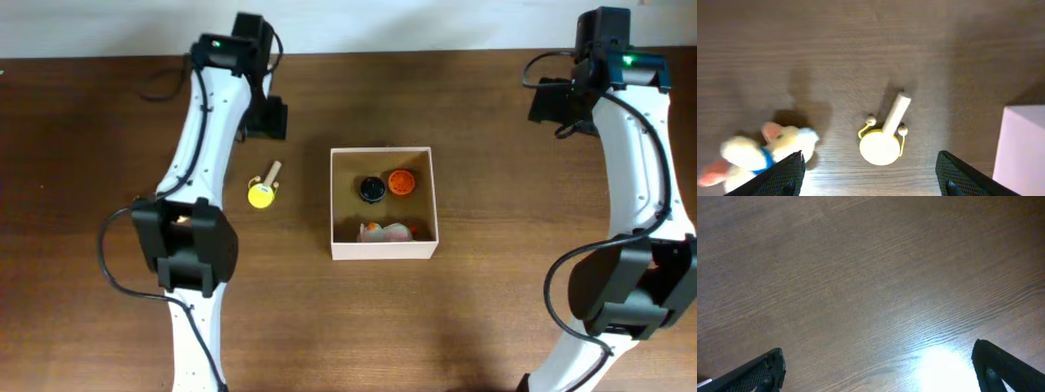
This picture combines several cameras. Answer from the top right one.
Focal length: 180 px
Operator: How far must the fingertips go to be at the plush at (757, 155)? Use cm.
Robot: 15.1 centimeters
